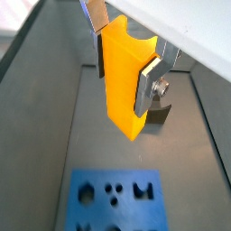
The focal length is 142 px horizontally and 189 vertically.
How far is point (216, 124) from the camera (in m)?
0.495
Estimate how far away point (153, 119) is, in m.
0.493
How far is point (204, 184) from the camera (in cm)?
41.5
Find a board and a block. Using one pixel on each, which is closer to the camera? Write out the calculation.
Board: at (99, 203), depth ≈ 33.1 cm
Block: at (161, 114), depth ≈ 47.4 cm
Comparison: 33.1 < 47.4
Answer: board
